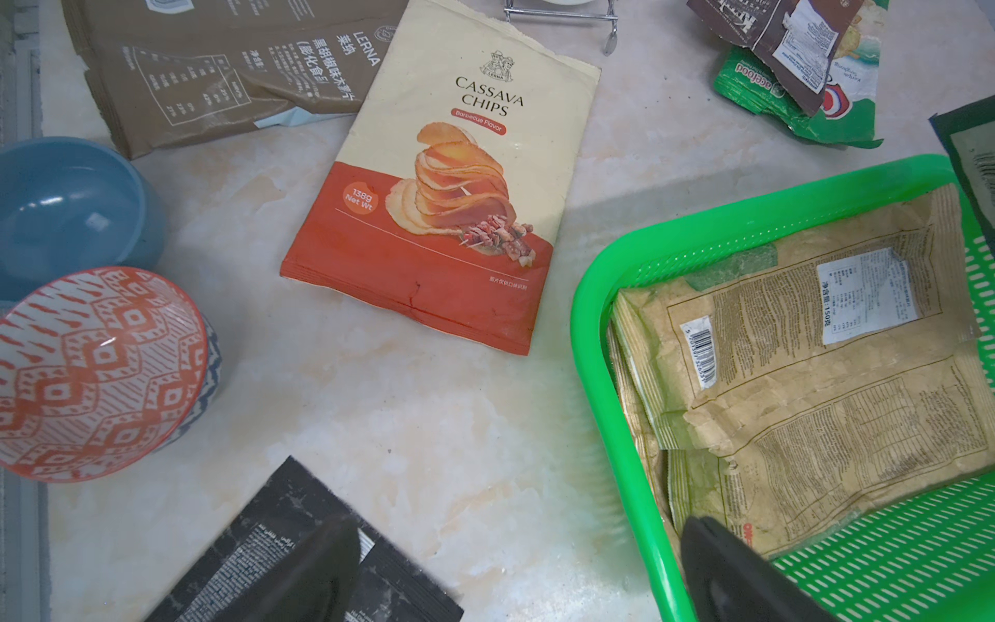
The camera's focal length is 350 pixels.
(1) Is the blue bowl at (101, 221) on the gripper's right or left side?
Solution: For alignment with the blue bowl at (101, 221), the direction of travel is left.
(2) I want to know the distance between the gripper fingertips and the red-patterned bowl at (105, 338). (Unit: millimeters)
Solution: The separation between the fingertips and the red-patterned bowl at (105, 338) measures 267 mm.
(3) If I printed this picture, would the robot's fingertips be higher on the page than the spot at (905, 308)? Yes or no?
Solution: No.
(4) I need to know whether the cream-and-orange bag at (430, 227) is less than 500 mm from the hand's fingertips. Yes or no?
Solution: Yes
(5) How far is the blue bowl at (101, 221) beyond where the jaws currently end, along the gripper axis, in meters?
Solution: The approach-axis offset between the TCP and the blue bowl at (101, 221) is 0.201 m.
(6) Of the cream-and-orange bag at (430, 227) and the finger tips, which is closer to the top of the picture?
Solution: The cream-and-orange bag at (430, 227) is closer to the top edge than the finger tips.
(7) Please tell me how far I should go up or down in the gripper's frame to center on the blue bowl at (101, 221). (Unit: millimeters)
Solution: The up/down offset of the blue bowl at (101, 221) from the tool axis, in the gripper's frame, is 38 mm up.
